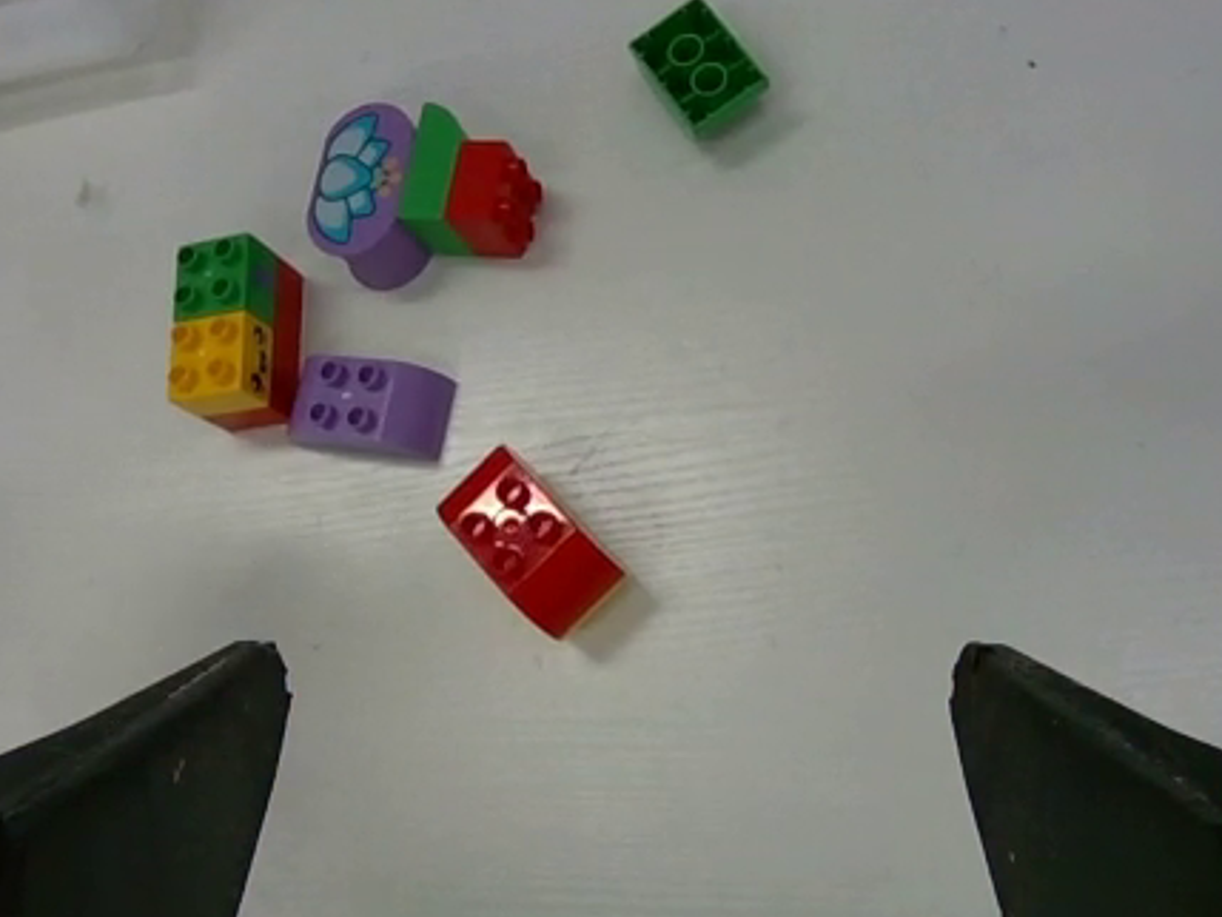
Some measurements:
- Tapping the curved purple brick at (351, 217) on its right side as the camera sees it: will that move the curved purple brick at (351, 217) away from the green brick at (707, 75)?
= yes
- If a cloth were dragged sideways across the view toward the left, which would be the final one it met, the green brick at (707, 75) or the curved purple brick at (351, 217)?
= the curved purple brick
